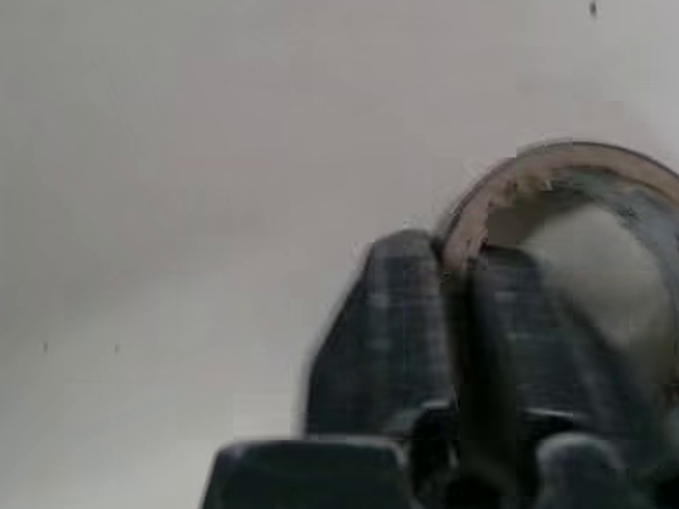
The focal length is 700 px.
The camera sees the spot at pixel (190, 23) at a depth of 111 millimeters.
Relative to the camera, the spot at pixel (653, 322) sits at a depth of 109 millimeters.
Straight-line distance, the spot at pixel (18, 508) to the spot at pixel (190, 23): 80 millimeters.
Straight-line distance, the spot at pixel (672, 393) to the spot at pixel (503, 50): 61 millimeters.
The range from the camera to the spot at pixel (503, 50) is 106 millimeters.
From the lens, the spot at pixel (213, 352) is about 110 millimeters away.
